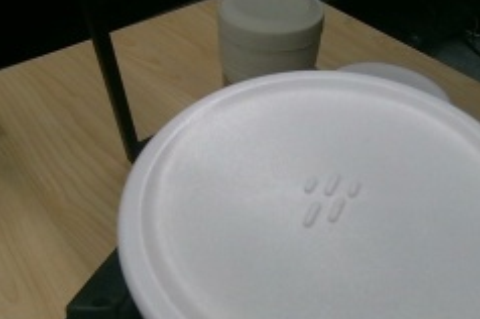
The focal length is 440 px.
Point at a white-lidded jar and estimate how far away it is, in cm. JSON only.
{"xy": [271, 13], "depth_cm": 22.3}
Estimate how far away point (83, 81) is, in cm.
43.8
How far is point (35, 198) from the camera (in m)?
0.340
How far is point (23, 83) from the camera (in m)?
0.433
